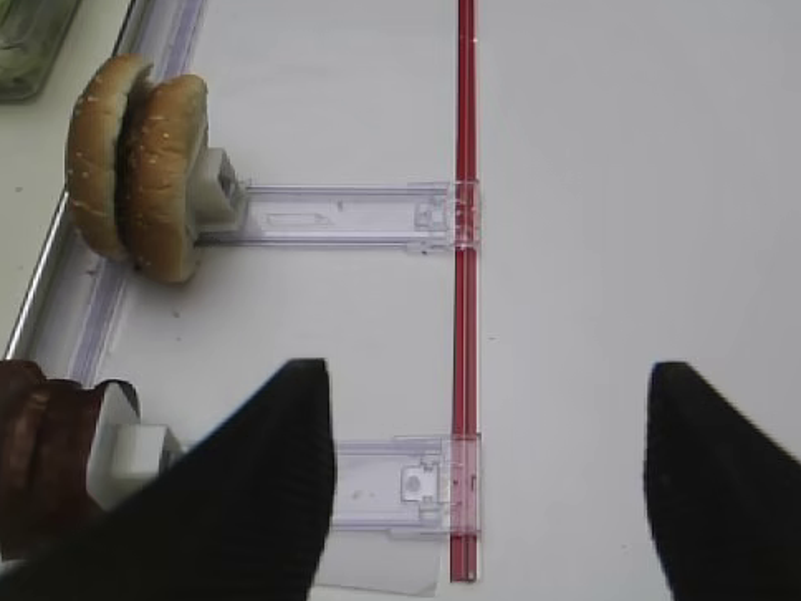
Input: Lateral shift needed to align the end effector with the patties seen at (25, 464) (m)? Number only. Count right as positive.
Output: -0.155
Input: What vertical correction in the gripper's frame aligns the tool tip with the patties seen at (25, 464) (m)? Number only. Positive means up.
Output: -0.114
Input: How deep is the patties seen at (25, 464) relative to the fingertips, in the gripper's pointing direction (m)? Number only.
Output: 0.117
